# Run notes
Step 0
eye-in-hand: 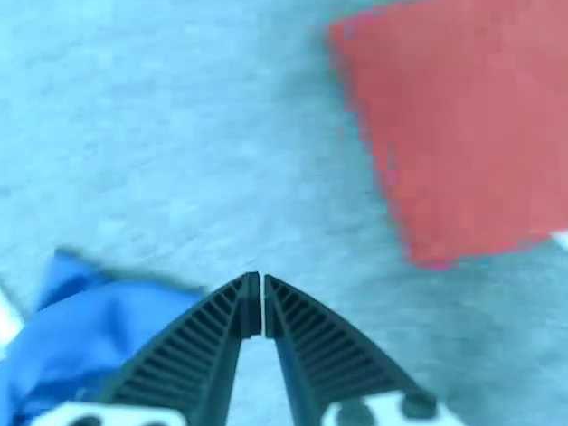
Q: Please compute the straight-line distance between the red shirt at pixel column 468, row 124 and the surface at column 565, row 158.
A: roughly 0.059 meters
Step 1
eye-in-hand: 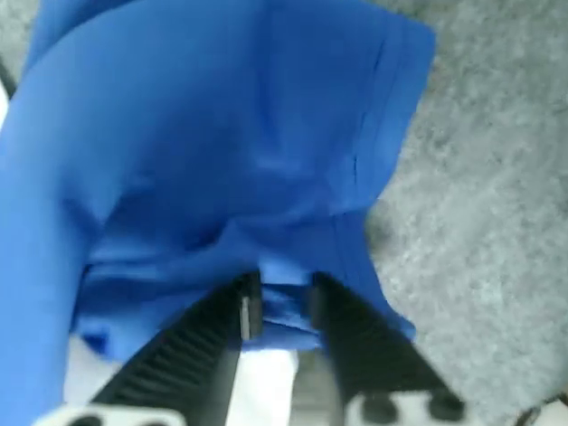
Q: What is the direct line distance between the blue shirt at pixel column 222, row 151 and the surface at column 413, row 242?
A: roughly 0.092 meters
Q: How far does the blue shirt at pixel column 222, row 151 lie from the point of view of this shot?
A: roughly 0.122 meters
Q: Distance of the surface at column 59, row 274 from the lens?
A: roughly 0.093 meters
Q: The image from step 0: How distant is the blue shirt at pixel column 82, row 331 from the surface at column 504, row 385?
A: roughly 0.255 meters
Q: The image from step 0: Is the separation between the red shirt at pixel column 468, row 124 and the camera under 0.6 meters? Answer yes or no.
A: yes
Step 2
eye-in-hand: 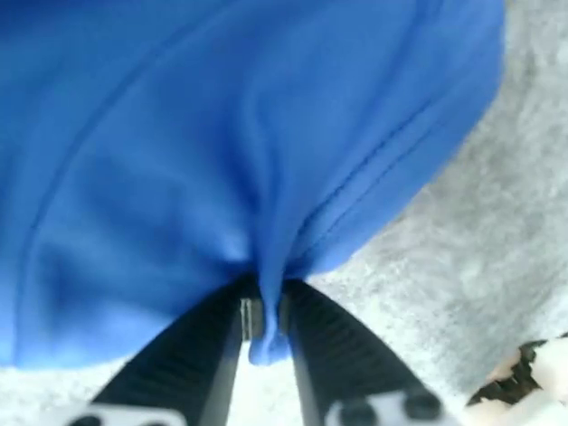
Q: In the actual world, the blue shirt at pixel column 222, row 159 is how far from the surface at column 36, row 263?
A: roughly 0.047 meters
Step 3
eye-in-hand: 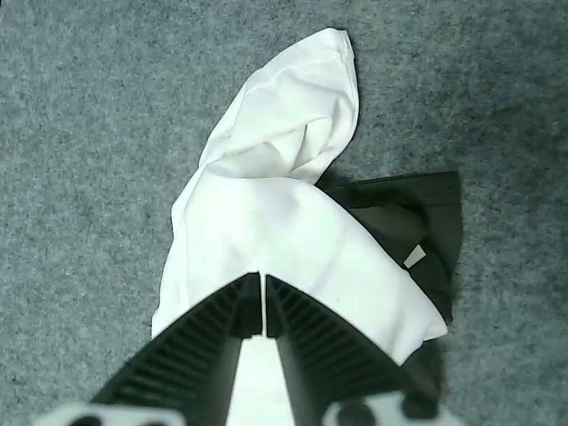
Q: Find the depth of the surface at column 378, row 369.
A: roughly 0.090 meters
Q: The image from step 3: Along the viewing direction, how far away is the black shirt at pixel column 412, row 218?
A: roughly 0.232 meters
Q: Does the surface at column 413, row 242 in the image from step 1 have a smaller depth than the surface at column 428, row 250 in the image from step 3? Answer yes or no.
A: yes
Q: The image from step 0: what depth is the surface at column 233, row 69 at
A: roughly 0.254 meters
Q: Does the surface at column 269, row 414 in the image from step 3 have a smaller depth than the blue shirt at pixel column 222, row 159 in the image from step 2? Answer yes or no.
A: no
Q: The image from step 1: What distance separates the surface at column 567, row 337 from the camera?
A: roughly 0.198 meters
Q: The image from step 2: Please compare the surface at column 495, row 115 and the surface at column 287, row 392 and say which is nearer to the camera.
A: the surface at column 495, row 115
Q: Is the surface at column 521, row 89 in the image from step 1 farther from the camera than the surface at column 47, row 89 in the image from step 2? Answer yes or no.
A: yes
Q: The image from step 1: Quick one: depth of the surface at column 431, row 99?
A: roughly 0.146 meters
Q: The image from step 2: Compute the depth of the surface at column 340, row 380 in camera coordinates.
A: roughly 0.087 meters
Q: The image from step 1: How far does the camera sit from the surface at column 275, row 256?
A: roughly 0.127 meters
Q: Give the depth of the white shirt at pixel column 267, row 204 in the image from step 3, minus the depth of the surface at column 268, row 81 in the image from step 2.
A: 0.141 meters
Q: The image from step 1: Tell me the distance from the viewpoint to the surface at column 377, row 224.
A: roughly 0.165 meters
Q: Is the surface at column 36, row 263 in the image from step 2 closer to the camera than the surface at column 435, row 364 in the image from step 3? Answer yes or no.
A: yes
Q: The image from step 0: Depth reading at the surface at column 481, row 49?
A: roughly 0.238 meters
